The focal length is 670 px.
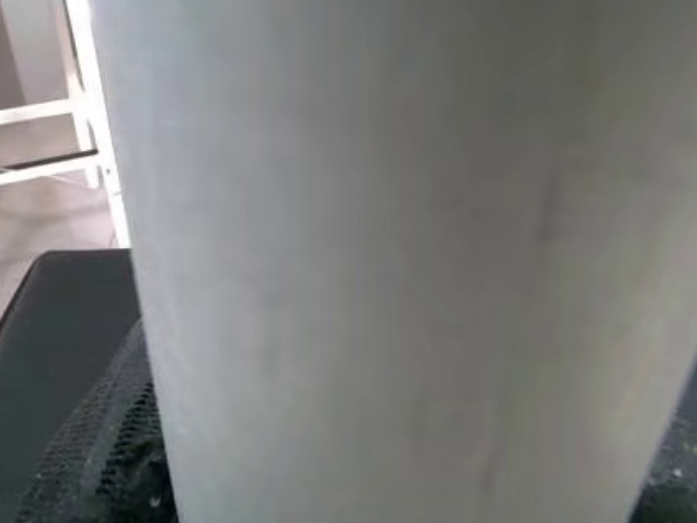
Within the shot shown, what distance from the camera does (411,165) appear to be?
1.65 inches

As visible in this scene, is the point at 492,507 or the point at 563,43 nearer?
the point at 563,43

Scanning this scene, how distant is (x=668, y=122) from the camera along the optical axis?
1.68 inches

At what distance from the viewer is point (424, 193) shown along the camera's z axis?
4.3cm

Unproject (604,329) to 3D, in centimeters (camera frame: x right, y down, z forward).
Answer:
(1.8, 0.5, 5.0)

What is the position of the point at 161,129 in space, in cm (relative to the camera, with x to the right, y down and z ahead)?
(-1.3, -0.9, 4.7)

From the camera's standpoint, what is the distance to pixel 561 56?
0.04 metres

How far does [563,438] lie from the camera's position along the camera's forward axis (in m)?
0.06

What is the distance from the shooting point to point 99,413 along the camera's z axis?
0.07m

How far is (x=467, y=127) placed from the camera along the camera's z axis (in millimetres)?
41

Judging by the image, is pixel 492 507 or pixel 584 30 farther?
pixel 492 507

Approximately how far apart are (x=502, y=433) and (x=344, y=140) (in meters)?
0.03

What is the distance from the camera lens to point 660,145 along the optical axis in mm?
43

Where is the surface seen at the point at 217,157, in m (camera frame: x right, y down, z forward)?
(-0.009, -0.007, 0.045)

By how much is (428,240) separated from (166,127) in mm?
20

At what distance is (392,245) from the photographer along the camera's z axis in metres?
0.04

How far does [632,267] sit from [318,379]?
2.4cm

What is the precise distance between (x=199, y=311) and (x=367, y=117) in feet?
0.07
